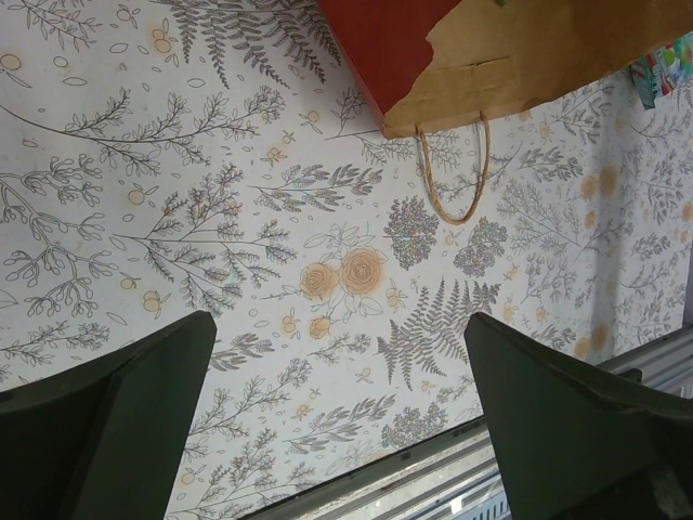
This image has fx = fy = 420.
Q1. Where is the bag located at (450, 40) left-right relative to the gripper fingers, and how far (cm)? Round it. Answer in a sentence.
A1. The sideways correction needed to align the end effector with the bag located at (450, 40) is 9 cm to the right.

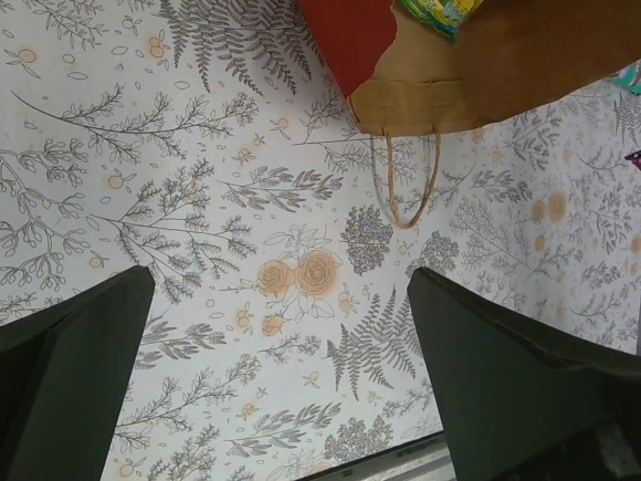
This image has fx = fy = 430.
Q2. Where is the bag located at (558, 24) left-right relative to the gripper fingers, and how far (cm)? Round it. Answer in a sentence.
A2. The sideways correction needed to align the end effector with the bag located at (558, 24) is 24 cm to the right.

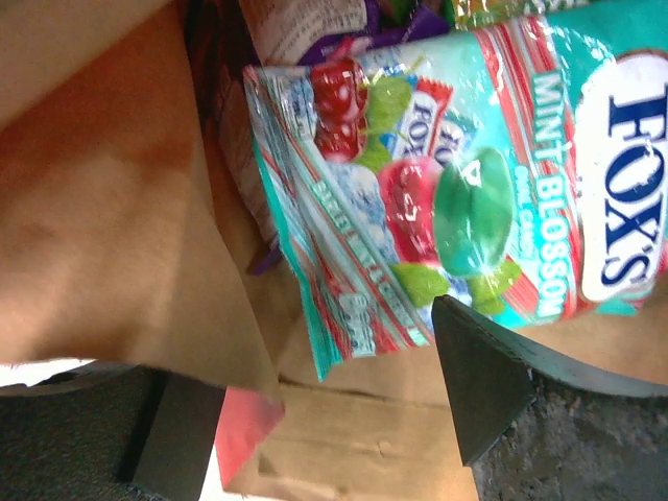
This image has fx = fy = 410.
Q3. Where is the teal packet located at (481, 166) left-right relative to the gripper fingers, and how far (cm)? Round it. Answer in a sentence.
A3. The sideways correction needed to align the end effector with the teal packet located at (481, 166) is 5 cm to the right.

